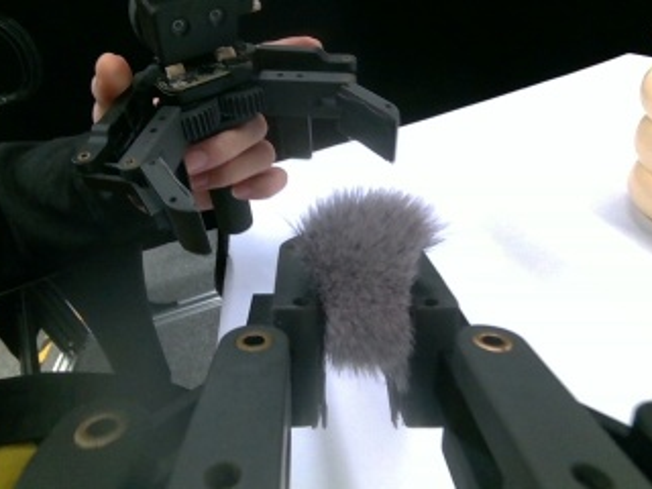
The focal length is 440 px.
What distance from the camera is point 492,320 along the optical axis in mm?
274

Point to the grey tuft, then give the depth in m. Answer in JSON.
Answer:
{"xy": [361, 280], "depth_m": 0.082}

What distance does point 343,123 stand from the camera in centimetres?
22.5

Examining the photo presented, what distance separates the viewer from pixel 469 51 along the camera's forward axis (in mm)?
851

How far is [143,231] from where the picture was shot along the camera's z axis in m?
0.373

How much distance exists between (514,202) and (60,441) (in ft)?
1.203

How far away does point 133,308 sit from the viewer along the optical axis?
1.524 ft

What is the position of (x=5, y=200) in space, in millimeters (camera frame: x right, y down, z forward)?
(-270, -37, 358)

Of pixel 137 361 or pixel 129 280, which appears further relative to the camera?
pixel 137 361

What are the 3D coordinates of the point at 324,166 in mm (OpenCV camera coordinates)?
(-2, -91, 517)

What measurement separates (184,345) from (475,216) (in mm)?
1167

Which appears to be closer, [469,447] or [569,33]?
[469,447]

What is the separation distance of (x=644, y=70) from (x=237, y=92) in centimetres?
48.5

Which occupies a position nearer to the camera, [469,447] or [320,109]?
[469,447]

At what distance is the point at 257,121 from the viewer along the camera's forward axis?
245 millimetres

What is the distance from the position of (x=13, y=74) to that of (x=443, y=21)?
0.927 meters

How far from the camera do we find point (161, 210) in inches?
6.62

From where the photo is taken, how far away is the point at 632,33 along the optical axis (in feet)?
2.817
